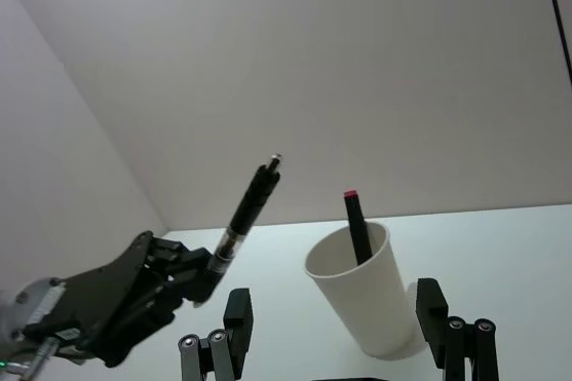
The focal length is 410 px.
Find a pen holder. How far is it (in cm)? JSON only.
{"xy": [363, 290], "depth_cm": 36.1}
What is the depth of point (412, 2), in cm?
46.5
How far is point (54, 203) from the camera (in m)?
0.79
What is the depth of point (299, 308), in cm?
54.2
